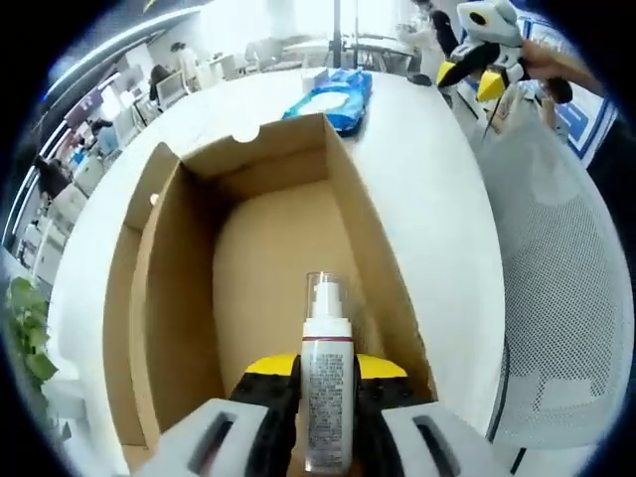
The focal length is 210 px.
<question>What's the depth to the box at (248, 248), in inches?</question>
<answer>I'd say 8.1 in.</answer>
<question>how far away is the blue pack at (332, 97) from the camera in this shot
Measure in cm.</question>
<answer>About 28.2 cm from the camera.</answer>
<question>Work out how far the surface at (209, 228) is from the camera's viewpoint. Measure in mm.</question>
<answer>The depth is 207 mm.</answer>
